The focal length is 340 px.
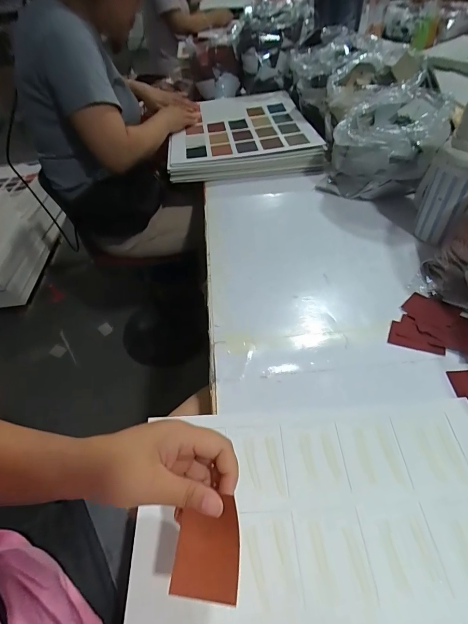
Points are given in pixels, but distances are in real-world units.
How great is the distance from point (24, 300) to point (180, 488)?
1.508 m

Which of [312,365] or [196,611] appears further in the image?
[312,365]

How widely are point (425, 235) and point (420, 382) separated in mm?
321

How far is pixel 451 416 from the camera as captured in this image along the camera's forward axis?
369 mm

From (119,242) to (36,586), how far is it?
0.812m

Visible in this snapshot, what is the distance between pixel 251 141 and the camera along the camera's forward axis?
0.852 metres

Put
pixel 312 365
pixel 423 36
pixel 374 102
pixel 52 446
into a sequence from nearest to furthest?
pixel 52 446 < pixel 312 365 < pixel 374 102 < pixel 423 36

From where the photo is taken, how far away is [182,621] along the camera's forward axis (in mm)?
270

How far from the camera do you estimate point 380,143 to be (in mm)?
616

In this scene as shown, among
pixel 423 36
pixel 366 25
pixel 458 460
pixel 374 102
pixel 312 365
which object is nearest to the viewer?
pixel 458 460

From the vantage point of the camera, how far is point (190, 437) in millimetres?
261

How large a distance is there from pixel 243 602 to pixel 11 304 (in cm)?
157.7

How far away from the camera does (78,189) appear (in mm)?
844

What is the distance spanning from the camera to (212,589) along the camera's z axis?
0.233 meters

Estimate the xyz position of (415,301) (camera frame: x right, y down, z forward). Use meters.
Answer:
(0.271, -0.016, 0.509)

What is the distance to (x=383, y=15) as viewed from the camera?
1.502 metres

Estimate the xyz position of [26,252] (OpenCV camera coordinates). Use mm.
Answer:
(-1010, -291, 1655)

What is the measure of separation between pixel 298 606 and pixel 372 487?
0.396ft

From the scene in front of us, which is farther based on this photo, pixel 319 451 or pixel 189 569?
pixel 319 451

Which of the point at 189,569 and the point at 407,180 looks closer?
the point at 189,569

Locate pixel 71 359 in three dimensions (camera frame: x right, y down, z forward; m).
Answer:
(-0.737, 0.215, 1.544)

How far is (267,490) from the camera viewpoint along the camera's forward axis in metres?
0.331

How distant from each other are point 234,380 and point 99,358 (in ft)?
4.252
